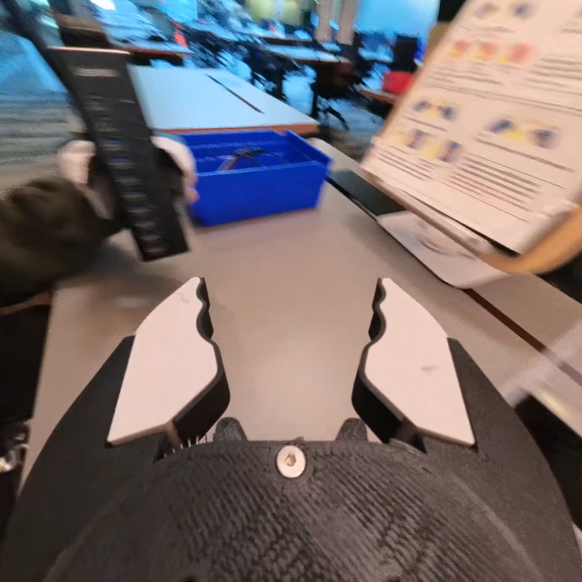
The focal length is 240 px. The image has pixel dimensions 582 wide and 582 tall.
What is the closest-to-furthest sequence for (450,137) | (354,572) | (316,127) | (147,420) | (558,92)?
(354,572)
(147,420)
(558,92)
(450,137)
(316,127)

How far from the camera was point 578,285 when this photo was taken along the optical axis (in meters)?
1.518

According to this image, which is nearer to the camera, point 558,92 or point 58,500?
point 58,500

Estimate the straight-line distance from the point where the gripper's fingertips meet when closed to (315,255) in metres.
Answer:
0.307

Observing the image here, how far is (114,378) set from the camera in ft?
0.233

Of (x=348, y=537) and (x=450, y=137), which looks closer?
(x=348, y=537)

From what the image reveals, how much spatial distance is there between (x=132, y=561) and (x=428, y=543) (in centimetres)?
4.7

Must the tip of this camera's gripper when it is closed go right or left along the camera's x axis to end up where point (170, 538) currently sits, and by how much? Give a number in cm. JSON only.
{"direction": "left", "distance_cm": 2.0}

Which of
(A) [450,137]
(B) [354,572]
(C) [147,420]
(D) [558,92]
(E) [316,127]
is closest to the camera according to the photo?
(B) [354,572]

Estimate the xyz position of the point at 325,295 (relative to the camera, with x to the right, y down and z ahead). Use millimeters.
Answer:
(53, 6, 380)

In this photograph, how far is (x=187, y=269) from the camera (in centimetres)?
39.3

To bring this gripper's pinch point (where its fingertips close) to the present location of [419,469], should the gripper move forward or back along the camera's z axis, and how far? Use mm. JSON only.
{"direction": "back", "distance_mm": 96}

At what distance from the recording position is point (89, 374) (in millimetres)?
267

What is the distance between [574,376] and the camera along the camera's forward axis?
31.8 centimetres

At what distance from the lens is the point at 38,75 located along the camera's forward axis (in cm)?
374.9

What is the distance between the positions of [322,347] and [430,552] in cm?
27.9

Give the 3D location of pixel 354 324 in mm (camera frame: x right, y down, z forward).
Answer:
(90, 47, 347)

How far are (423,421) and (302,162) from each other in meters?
0.625

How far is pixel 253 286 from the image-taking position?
37.9 cm

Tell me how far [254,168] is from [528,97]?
0.514 m

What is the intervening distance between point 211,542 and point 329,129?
434.2cm

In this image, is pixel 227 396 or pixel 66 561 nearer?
pixel 66 561

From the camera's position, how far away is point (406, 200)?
39.7cm

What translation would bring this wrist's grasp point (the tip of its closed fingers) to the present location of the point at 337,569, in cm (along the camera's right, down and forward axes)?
(0.7, 5.1, -10.7)

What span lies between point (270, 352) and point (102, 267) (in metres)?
0.298

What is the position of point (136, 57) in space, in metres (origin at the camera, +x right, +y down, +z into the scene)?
(-1.420, -2.140, 2.240)

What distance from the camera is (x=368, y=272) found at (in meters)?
0.427
